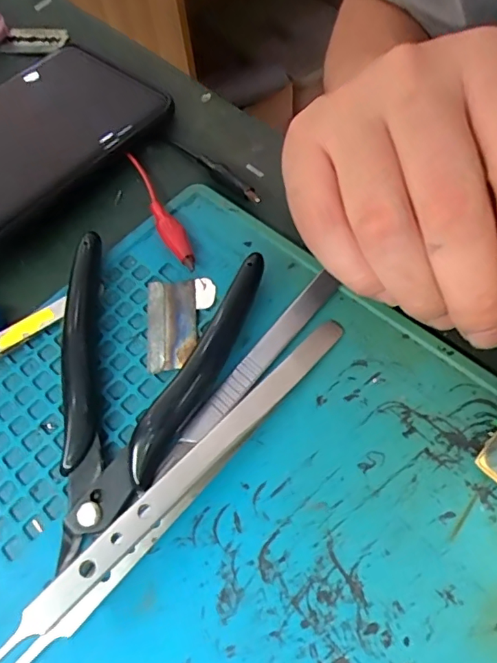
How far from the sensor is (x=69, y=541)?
149mm

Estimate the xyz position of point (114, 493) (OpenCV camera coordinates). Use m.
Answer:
(-0.042, 0.051, 0.154)

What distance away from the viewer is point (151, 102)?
237 millimetres

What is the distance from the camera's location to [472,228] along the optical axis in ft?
0.436

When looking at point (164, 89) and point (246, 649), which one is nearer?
point (246, 649)

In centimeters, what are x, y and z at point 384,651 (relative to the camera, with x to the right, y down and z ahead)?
(3.8, 8.8, 13.5)

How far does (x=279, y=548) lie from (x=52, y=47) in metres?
0.292

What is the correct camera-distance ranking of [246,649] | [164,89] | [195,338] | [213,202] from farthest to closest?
[164,89]
[213,202]
[195,338]
[246,649]

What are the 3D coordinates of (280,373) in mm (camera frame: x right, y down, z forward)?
(11, 15, 172)

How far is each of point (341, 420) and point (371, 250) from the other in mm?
59

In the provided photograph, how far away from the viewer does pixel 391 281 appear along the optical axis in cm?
14.9

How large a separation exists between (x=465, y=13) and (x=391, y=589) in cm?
29.9

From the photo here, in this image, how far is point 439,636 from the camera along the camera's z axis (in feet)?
0.446

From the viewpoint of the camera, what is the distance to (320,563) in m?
0.147

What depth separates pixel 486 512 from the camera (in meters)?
0.150

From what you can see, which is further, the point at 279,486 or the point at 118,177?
the point at 118,177

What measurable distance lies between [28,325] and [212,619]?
4.76 inches

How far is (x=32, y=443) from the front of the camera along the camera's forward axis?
170 mm

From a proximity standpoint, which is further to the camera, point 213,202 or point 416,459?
point 213,202

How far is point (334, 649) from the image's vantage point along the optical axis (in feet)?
0.447

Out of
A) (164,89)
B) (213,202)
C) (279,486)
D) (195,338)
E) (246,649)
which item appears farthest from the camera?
(164,89)

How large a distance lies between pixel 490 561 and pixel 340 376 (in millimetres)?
71

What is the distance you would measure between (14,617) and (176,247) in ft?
0.454
